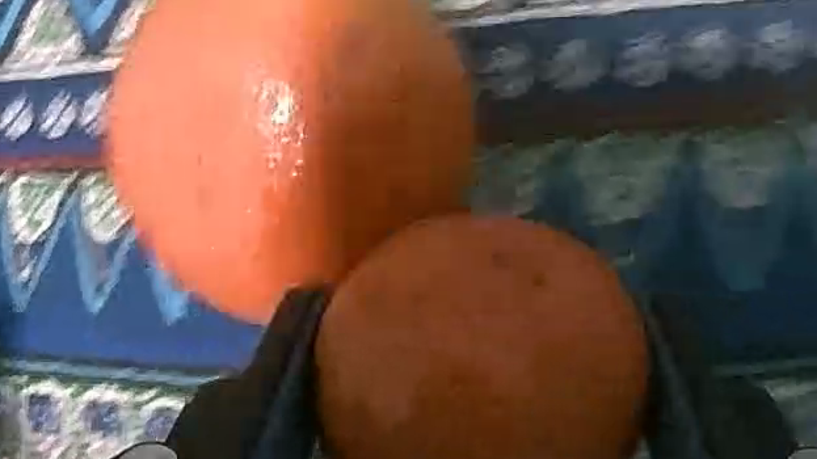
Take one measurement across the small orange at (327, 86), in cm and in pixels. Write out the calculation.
Real size ≈ 6.1 cm
Edges: (126, 209), (436, 21)
Apparent size = √((436 - 126)² + (209 - 21)²) = 363 px
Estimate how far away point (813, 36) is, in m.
0.156
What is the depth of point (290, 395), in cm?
9.2
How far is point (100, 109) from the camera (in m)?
0.185
